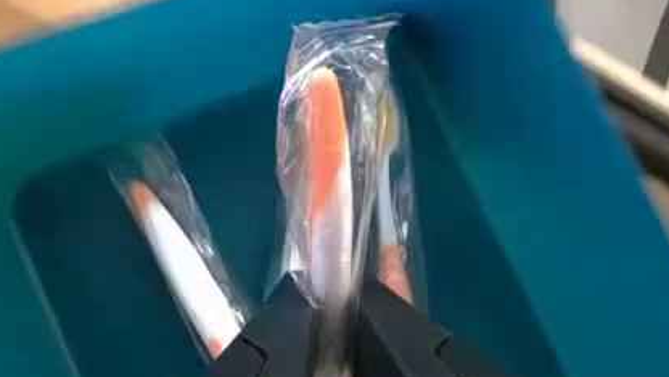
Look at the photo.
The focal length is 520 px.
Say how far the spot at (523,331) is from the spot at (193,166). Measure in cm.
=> Approximately 13.8 cm
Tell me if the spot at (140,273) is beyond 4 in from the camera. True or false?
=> True
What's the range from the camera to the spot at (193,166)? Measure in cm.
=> Approximately 18.3 cm
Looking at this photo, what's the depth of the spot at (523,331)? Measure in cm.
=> Approximately 20.3 cm
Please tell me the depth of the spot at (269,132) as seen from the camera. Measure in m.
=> Approximately 0.190 m
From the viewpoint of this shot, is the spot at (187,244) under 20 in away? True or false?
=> True
